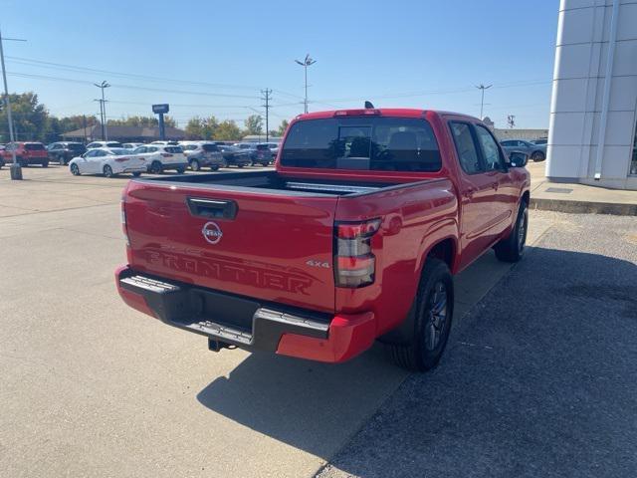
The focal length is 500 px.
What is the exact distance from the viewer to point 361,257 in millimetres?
2768

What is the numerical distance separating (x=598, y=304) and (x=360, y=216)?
397 centimetres

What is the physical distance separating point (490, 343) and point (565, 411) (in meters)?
1.12

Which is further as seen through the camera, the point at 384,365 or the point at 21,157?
the point at 21,157

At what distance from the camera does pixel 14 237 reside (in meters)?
9.20

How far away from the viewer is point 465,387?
366cm

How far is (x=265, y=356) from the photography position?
4.22 metres

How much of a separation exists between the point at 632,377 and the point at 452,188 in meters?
1.98

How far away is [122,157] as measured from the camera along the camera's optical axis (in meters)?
25.2

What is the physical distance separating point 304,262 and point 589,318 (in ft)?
11.8

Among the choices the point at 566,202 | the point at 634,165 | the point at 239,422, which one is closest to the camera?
the point at 239,422

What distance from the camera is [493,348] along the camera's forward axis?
4320 mm

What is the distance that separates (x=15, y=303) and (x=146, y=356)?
2327 mm

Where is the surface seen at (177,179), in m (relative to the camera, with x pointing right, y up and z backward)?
(-1.18, 0.50, -4.19)

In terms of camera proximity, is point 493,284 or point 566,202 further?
point 566,202

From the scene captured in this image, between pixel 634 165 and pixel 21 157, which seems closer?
pixel 634 165

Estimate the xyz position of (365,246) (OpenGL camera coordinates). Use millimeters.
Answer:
(263, -42, -2787)

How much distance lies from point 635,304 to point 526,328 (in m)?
1.60

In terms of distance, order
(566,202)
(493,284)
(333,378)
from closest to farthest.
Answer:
(333,378) < (493,284) < (566,202)

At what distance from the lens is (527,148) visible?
32281 mm

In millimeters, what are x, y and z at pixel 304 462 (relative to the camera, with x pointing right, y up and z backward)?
(-82, -1268, -2838)

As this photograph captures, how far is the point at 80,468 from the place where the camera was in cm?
280

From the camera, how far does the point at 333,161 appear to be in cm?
483
